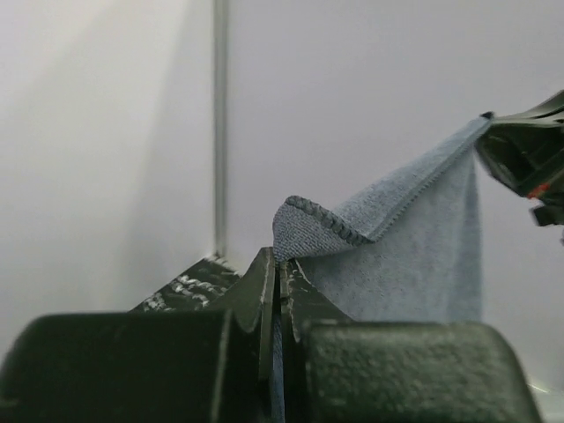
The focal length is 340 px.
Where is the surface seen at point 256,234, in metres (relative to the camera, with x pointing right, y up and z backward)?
(-0.083, -0.063, -1.084)

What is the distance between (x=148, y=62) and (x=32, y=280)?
49.9 cm

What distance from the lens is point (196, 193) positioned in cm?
100.8

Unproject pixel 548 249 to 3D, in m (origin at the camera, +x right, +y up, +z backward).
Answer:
(0.525, -0.069, -0.672)

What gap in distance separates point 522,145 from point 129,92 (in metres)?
0.698

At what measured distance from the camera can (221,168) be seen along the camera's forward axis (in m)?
1.042

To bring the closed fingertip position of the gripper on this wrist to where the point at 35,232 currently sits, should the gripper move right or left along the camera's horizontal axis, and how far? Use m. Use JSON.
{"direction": "left", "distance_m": 0.455}

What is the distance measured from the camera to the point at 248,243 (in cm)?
111.8

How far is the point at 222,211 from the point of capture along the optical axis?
3.650 ft

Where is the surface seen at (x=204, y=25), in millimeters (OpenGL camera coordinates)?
(-193, 464, -838)

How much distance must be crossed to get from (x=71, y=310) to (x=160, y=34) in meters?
0.633

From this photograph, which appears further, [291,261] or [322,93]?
[322,93]

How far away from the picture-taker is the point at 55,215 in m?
0.650

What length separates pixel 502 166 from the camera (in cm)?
32.4

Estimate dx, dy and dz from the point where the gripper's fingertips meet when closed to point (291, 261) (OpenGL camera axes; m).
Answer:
(0.005, 0.002, 0.024)

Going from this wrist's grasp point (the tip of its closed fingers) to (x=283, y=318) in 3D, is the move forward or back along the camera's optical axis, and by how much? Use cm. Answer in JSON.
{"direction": "back", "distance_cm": 7.2}

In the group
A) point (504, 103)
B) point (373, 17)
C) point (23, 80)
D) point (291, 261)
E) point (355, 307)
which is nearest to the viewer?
point (291, 261)

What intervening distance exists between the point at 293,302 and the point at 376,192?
0.312ft

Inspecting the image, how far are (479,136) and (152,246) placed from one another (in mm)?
819

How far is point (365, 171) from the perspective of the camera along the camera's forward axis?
830 millimetres

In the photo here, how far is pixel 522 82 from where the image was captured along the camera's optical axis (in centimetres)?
61.4

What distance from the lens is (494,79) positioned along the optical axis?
24.94 inches

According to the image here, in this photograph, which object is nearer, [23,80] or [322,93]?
[23,80]

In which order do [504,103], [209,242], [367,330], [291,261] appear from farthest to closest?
[209,242]
[504,103]
[291,261]
[367,330]

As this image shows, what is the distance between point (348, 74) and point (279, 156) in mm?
278

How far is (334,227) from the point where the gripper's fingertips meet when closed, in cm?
3.0

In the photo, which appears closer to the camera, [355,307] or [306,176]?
[355,307]
